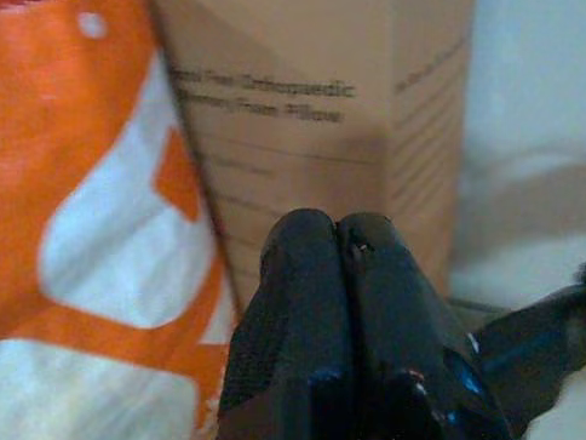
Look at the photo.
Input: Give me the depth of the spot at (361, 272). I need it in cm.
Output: 7.1 centimeters
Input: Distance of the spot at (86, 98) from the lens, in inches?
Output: 8.4 inches
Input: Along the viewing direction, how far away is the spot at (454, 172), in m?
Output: 0.428 meters
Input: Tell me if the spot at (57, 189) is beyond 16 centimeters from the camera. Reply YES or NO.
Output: YES
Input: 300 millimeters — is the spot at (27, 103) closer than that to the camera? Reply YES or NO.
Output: YES
